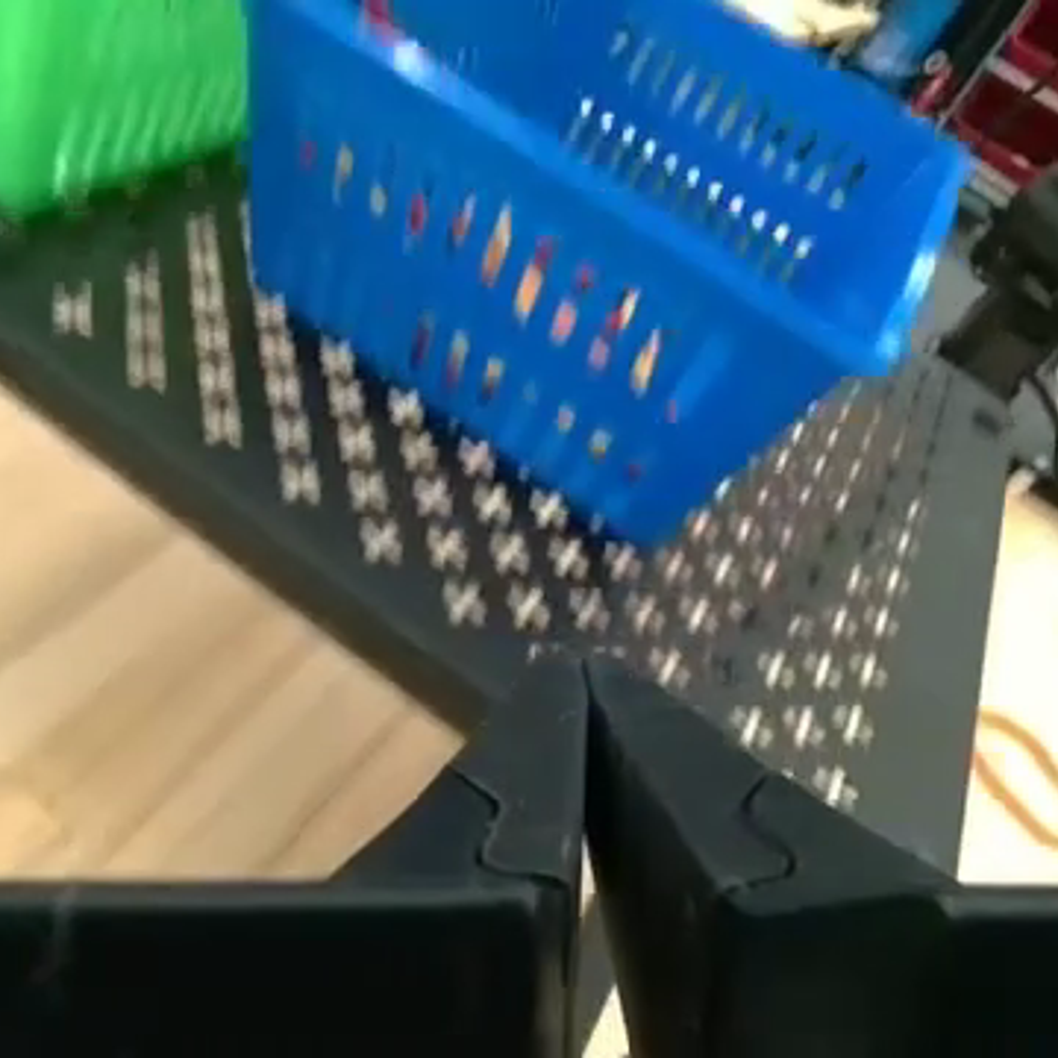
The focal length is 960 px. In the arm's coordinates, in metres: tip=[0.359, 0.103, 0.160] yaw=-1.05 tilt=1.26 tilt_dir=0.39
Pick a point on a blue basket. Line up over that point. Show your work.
Blue basket: pixel (601, 210)
Going straight down, the gripper lands: below the image
Offset right in the image ≈ -0.009 m
Offset up in the image ≈ 0.055 m
Image right, in the arm's axes = (cos(yaw), sin(yaw)) = (cos(-1.05), sin(-1.05)) = (0.498, -0.867)
Image up, in the arm's axes = (-sin(yaw), cos(yaw)) = (0.867, 0.498)
Move = offset right × image right + offset up × image up = -0.009 × (0.498, -0.867) + 0.055 × (0.867, 0.498) = (0.043, 0.035) m
Target = tip + move = (0.359, 0.103) + (0.043, 0.035) = (0.402, 0.138) m
Distance to move = √(0.043² + 0.035²) = 0.055 m
Lined up to begin with (within 0.02 m)? 0.055 ≥ 0.02, so no
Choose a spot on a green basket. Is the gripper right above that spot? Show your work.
Green basket: pixel (54, 92)
Going straight down, the gripper lands: below the image
Offset right in the image ≈ -0.089 m
Offset up in the image ≈ 0.083 m
Image right, in the arm's axes = (cos(yaw), sin(yaw)) = (cos(-1.05), sin(-1.05)) = (0.498, -0.867)
Image up, in the arm's axes = (-sin(yaw), cos(yaw)) = (0.867, 0.498)
Move = offset right × image right + offset up × image up = -0.089 × (0.498, -0.867) + 0.083 × (0.867, 0.498) = (0.028, 0.118) m
Target = tip + move = (0.359, 0.103) + (0.028, 0.118) = (0.387, 0.221) m
Distance to move = √(0.028² + 0.118²) = 0.121 m
Lined up (within 0.02 m)? 0.121 ≥ 0.02, so no
